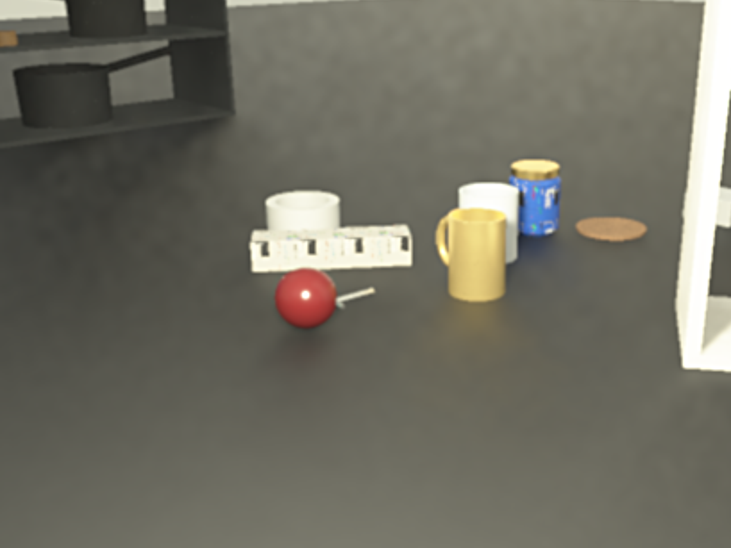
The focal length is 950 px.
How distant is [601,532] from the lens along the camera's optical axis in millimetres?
658

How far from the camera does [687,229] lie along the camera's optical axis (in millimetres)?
985

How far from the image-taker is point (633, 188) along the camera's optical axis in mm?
1568

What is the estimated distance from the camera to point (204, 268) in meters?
1.23

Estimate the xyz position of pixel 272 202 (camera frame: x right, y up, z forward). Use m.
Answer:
(-0.129, 0.099, 1.346)

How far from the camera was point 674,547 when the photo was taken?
0.64m

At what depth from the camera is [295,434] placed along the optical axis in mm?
811

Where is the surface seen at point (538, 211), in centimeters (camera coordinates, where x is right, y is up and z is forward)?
(24.0, 8.7, 130.9)

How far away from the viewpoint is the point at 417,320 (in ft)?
3.43

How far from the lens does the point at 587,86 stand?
2.63 meters

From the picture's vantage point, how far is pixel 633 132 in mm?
2008
